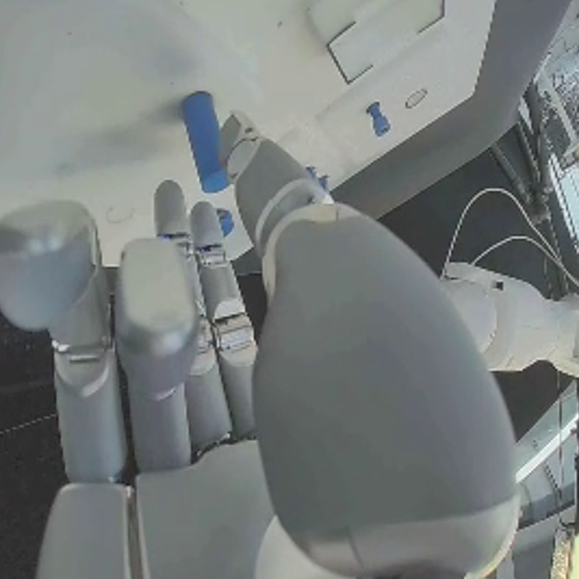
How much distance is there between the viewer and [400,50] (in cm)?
16.7

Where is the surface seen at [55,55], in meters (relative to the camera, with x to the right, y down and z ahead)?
(-0.094, -0.073, 0.079)

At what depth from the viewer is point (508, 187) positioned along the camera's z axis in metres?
0.631

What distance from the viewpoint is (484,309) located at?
1.041 feet

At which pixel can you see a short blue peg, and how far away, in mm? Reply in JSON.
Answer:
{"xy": [202, 142], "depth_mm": 124}

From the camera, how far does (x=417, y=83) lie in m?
0.213

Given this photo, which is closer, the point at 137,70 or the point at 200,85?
the point at 137,70

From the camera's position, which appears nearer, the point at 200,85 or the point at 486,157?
the point at 200,85

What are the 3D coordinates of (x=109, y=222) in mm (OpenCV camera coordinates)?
(-143, -41, 205)

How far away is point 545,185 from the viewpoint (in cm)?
56.1

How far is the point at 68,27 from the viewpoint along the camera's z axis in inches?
2.91

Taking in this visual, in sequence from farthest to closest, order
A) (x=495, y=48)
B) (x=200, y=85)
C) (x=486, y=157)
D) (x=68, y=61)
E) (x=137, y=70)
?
(x=486, y=157)
(x=495, y=48)
(x=200, y=85)
(x=137, y=70)
(x=68, y=61)

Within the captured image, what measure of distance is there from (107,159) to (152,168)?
34mm

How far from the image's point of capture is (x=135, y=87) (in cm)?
11.7

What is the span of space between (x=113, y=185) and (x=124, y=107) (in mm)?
61

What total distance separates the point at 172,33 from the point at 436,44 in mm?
191

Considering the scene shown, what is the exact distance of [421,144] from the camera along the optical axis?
0.366 metres

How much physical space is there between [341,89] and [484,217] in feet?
2.269
